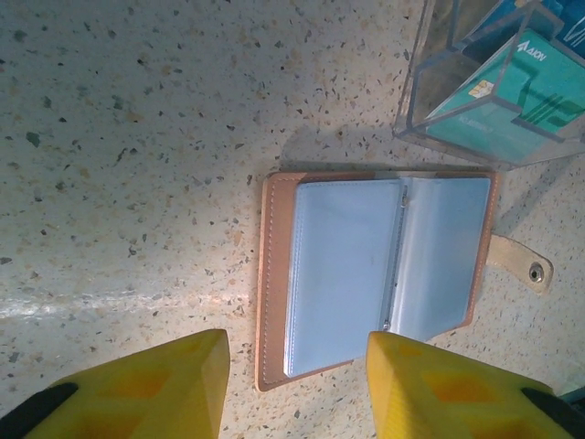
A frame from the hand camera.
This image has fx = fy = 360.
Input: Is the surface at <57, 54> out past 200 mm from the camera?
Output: Nope.
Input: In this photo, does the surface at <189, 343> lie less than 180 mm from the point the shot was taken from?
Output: Yep.
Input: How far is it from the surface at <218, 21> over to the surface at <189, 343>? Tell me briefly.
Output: Best guess: 108 mm.
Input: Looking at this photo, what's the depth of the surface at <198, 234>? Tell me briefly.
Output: 142 mm, roughly.
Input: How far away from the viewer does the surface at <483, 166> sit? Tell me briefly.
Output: Looks like 217 mm.
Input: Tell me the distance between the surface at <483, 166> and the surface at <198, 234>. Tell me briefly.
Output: Around 176 mm, point to point.
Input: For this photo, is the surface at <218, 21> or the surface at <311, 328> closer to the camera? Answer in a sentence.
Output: I'd say the surface at <218, 21>.
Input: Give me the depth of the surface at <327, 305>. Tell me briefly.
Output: Looks like 167 mm.
